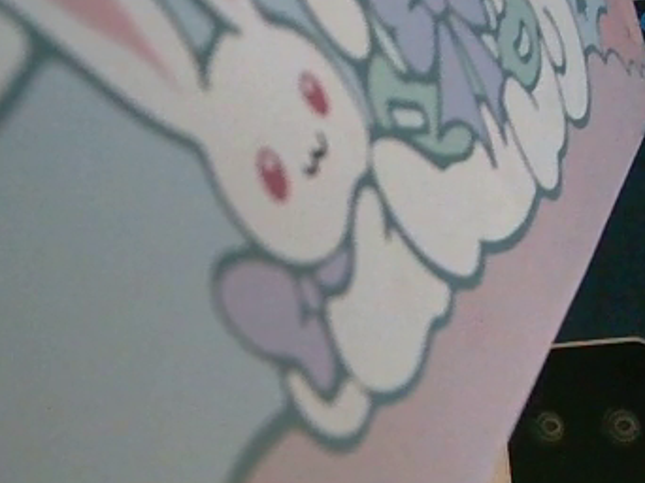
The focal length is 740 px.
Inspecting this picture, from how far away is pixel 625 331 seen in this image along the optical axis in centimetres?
63.1

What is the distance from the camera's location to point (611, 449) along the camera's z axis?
0.178 m

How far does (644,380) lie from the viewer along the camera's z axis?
17.7 centimetres

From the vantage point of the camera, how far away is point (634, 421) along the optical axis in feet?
0.580

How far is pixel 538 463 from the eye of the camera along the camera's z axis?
0.186 metres
